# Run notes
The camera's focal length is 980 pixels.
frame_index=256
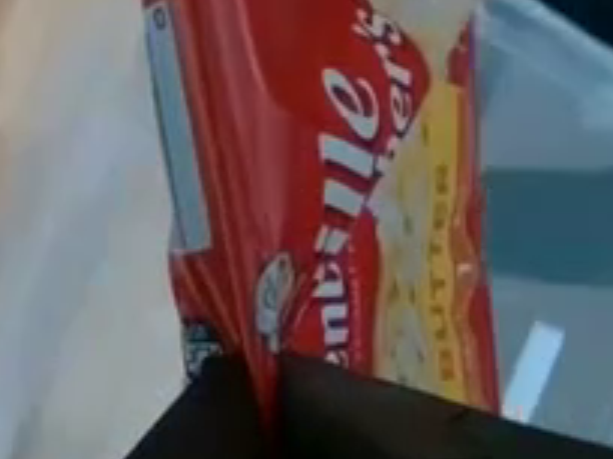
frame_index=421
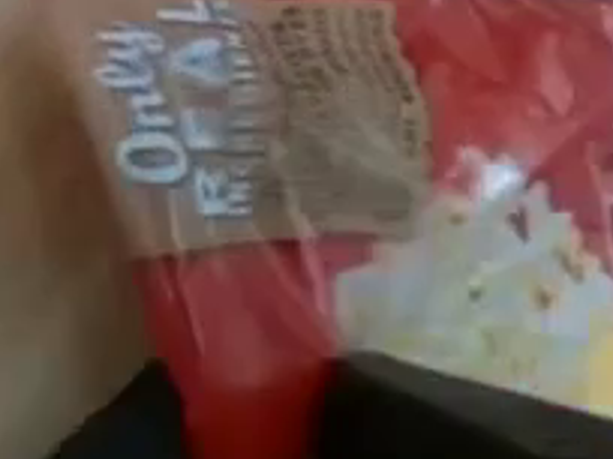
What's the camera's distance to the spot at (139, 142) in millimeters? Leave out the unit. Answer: 91
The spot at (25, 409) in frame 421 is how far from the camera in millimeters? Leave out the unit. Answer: 89
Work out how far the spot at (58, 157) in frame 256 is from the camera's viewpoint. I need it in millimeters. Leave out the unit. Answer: 361
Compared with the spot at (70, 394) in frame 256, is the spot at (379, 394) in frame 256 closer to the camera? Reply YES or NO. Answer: YES
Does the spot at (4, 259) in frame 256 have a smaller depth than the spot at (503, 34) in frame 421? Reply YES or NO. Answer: NO
